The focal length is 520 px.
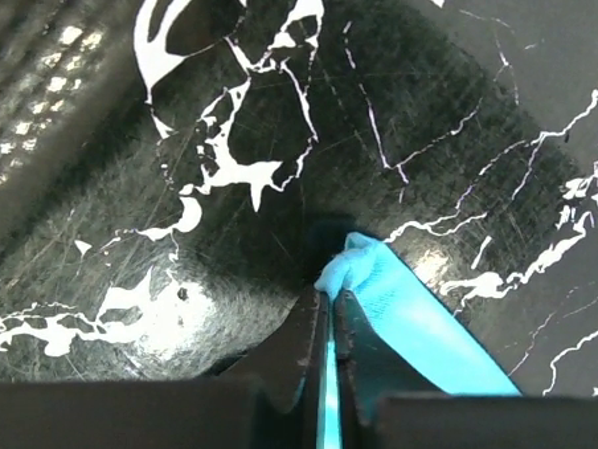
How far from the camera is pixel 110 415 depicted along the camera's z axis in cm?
3.3

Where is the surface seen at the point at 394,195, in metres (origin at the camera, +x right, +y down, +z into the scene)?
(0.027, -0.008, 0.143)

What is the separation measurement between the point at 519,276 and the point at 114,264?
121mm

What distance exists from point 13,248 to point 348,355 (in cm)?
9.5

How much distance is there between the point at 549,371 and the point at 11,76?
18.5 cm

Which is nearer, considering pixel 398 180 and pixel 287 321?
pixel 287 321

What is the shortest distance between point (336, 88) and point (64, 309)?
95 millimetres

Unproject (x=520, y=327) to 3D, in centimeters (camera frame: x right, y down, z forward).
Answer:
(7.4, 3.5, 16.7)

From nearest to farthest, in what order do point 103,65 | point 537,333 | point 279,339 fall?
point 279,339 → point 103,65 → point 537,333

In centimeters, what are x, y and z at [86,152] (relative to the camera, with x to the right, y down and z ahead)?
(-5.1, -1.7, 13.0)

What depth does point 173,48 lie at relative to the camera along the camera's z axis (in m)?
0.122

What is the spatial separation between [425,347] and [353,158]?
6.5 cm

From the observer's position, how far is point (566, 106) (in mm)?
138

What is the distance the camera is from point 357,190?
141 mm

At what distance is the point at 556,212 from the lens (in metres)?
0.151

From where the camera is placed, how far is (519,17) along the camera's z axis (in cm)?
12.7

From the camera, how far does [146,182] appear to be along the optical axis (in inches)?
5.28

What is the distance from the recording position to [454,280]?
15.6cm

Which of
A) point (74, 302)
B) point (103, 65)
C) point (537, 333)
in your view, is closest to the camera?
point (103, 65)

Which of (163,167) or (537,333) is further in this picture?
(537,333)

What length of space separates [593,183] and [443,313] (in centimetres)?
6.0

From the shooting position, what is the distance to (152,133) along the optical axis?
0.130m

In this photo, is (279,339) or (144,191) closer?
(279,339)
